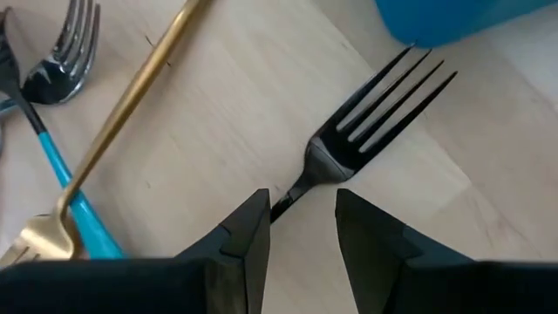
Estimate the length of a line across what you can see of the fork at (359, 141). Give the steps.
Physical span ≈ 2.6 cm
Edges: (333, 115), (374, 156)
Apparent span = √((374 − 333)² + (156 − 115)²) = 58 px
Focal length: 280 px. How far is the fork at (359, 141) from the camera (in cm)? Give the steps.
Depth = focal length × physical span / apparent span = 280 × 2.6 / 58 = 12.6 cm
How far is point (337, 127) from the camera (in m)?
0.128
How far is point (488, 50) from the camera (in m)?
0.125
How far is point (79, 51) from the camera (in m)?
0.142
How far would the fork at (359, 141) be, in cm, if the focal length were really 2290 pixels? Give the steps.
Depth = focal length × physical span / apparent span = 2290 × 2.6 / 58 = 102.7 cm
